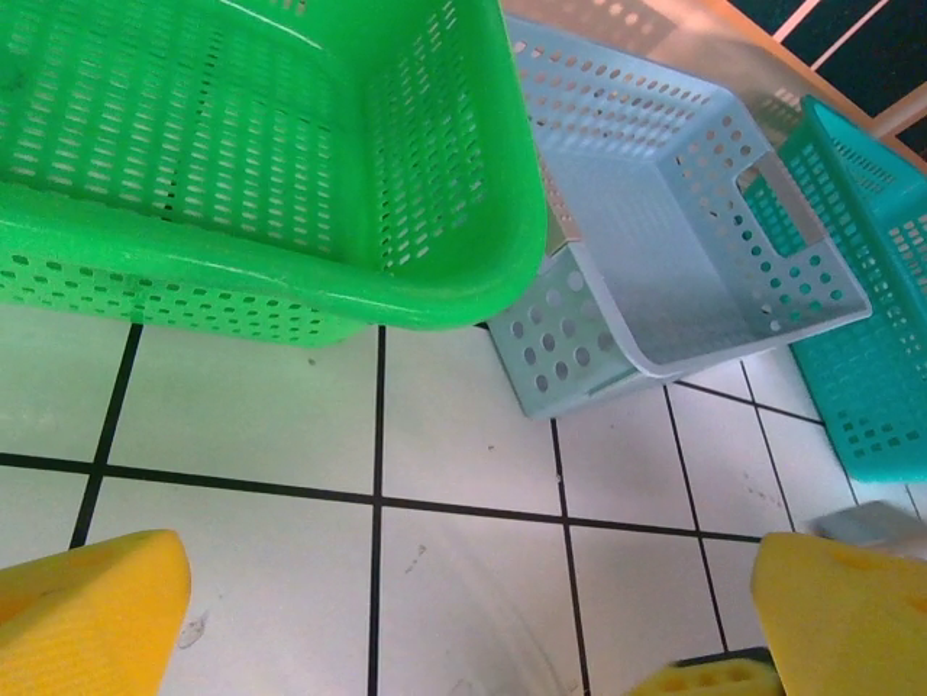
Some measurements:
### need to line up on the green basket at (304, 173), how much each way
Use m. Reply in plain English.
Correction is 0.080 metres left and 0.025 metres up.

### Quick one: depth of the green basket at (304, 173) (m)? Reply in plain English.
0.283 metres from the camera.

### Determine whether the light blue basket at (674, 286) is within 0.7 metres of the end-effector fingertips.
Yes.

